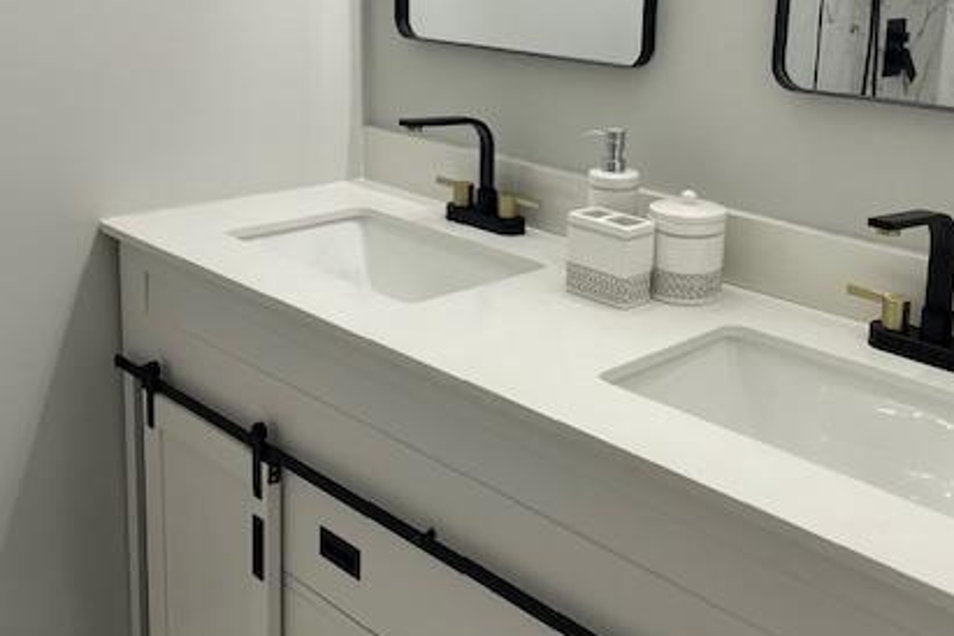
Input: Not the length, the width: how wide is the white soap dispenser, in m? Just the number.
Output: 0.06
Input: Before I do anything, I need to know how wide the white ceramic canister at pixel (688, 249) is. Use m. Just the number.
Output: 0.08
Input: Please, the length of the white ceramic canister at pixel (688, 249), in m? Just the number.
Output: 0.13
